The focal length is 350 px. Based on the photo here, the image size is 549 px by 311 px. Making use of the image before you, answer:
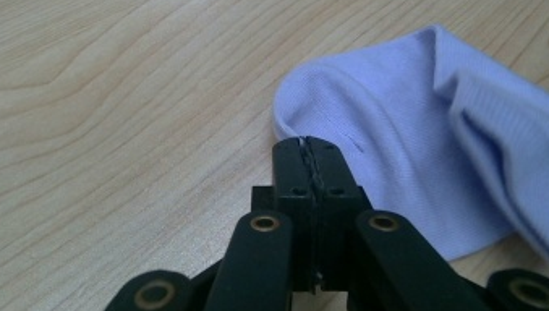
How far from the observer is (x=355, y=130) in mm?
105

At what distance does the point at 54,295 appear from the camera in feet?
0.312

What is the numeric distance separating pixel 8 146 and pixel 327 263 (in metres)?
0.110

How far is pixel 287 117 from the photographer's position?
10.4 centimetres

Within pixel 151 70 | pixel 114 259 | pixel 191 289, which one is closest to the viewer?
pixel 191 289

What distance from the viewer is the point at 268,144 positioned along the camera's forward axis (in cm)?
11.6

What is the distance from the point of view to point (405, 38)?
5.43 inches

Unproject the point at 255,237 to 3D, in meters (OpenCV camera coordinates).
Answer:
(-0.004, 0.015, 0.065)

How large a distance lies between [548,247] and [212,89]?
0.109 meters

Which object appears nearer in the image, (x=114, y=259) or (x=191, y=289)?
(x=191, y=289)

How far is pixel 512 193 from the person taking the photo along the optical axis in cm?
9.3

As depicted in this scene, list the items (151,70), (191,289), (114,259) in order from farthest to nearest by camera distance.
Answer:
(151,70)
(114,259)
(191,289)

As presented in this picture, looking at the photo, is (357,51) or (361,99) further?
(357,51)

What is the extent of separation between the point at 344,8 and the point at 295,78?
0.194 ft

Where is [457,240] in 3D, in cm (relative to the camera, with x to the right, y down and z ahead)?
(4.8, 2.2, 9.4)

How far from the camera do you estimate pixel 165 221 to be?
10.6cm

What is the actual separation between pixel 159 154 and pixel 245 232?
0.199 ft

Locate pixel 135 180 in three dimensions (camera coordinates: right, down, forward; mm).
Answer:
(-45, 8, 111)

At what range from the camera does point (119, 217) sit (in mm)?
105

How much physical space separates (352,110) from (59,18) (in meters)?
0.123

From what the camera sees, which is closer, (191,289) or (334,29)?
(191,289)

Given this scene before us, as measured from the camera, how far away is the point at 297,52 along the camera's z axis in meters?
0.138

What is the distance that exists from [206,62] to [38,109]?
6.2 centimetres
